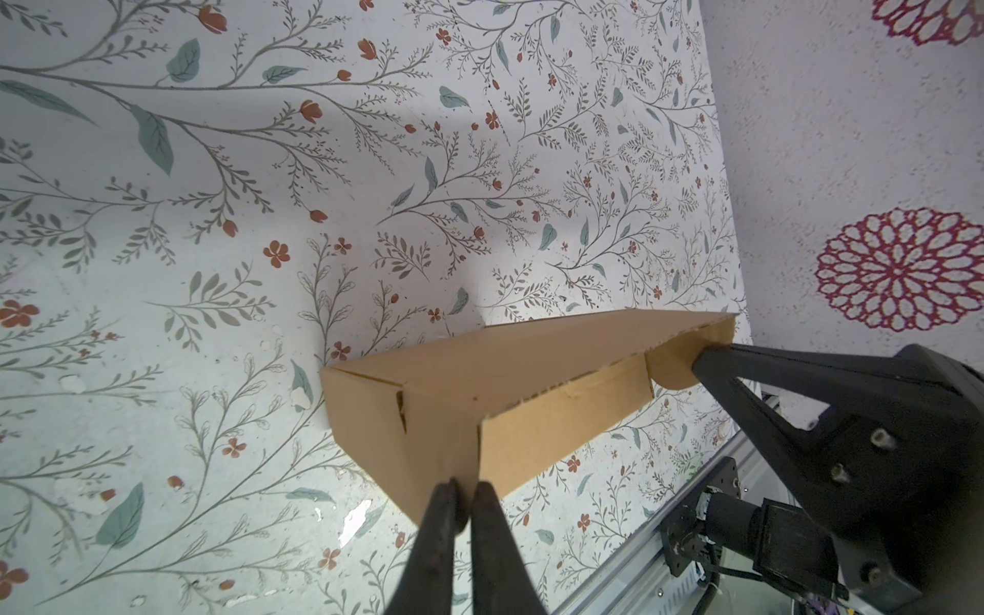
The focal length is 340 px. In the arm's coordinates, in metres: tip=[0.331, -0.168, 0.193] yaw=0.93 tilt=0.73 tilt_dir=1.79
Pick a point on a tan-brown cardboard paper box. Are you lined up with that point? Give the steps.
Tan-brown cardboard paper box: at (425, 413)
Going straight down, the gripper lands at: (428, 465)
Offset right in the image ≈ -0.005 m
Offset up in the image ≈ 0.019 m
Image right, in the arm's axes = (cos(yaw), sin(yaw)) = (cos(0.93), sin(0.93)) = (0.598, 0.802)
Image up, in the arm's axes = (-sin(yaw), cos(yaw)) = (-0.802, 0.598)
Move = offset right × image right + offset up × image up = -0.005 × (0.598, 0.802) + 0.019 × (-0.802, 0.598) = (-0.018, 0.007) m
New position = tip + move = (0.331, -0.168) + (-0.018, 0.007) = (0.313, -0.161) m
Length of the move = √((-0.018)² + 0.007²) = 0.019 m
Lined up (within 0.02 m)? 0.019 < 0.02, so yes
